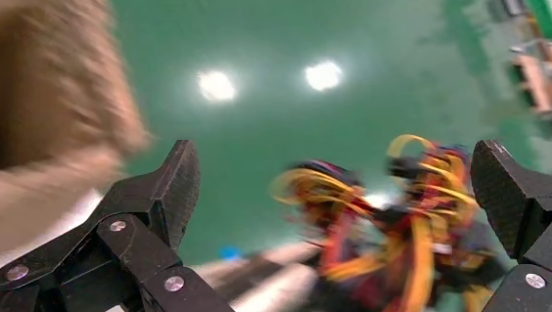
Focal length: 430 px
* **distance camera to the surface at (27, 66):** 24.3 centimetres
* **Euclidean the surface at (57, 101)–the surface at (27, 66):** 3.2 centimetres
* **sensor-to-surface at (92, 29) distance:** 21.7 centimetres
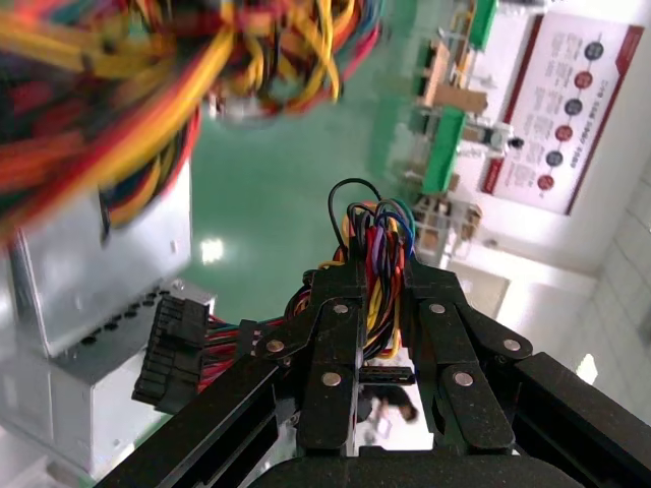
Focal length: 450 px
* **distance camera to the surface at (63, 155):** 11.3 centimetres
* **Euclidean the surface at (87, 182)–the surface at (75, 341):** 10.0 centimetres
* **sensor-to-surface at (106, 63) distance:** 13.4 centimetres
